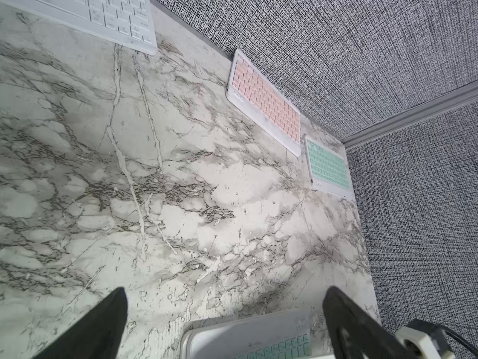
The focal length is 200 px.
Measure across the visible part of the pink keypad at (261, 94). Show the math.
Physical span ≈ 23.2 cm
Opposite edges: (235, 68), (299, 133)
Span in the image = √((299 − 235)² + (133 − 68)²) = 91 px
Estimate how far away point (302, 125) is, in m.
0.58
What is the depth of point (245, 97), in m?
0.43
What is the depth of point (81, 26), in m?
0.25
